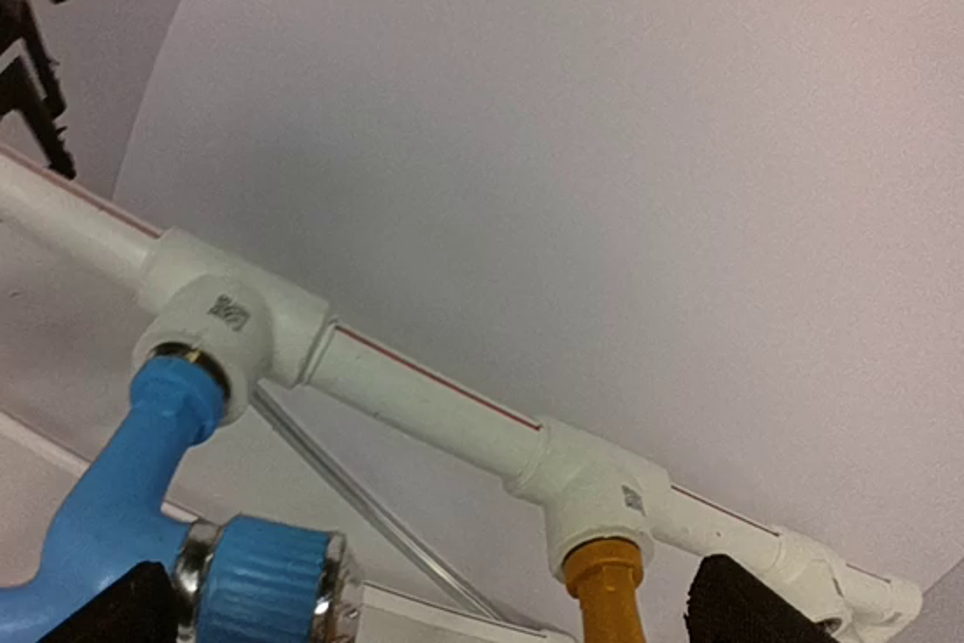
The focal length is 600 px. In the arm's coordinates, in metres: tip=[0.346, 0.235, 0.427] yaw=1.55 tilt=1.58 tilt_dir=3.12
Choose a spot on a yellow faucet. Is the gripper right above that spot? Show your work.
Yellow faucet: pixel (613, 626)
Where the gripper would land: below the picture
Gap right in the picture ≈ 0.075 m
Gap up in the picture ≈ 0.032 m
Picture right, in the arm's axes = (cos(yaw), sin(yaw)) = (cos(1.55), sin(1.55)) = (0.021, 1.000)
Picture up, in the arm's axes = (-sin(yaw), cos(yaw)) = (-1.000, 0.021)
Move = gap right · picture right + gap up · picture up = 0.075 · (0.021, 1.000) + 0.032 · (-1.000, 0.021) = (-0.030, 0.076) m
Target = tip + move = (0.346, 0.235) + (-0.030, 0.076) = (0.316, 0.311) m
Length of the move = √((-0.030)² + 0.076²) = 0.082 m
Lined up (within 0.02 m)? 0.082 ≥ 0.02, so no
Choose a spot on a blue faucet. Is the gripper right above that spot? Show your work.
Blue faucet: pixel (151, 521)
Where the gripper would land: below the picture
Gap right in the picture ≈ -0.052 m
Gap up in the picture ≈ 0.021 m
Picture right, in the arm's axes = (cos(yaw), sin(yaw)) = (cos(1.55), sin(1.55)) = (0.021, 1.000)
Picture up, in the arm's axes = (-sin(yaw), cos(yaw)) = (-1.000, 0.021)
Move = gap right · picture right + gap up · picture up = -0.052 · (0.021, 1.000) + 0.021 · (-1.000, 0.021) = (-0.022, -0.052) m
Target = tip + move = (0.346, 0.235) + (-0.022, -0.052) = (0.324, 0.183) m
Length of the move = √((-0.022)² + (-0.052)²) = 0.056 m
Lined up (within 0.02 m)? 0.056 ≥ 0.02, so no
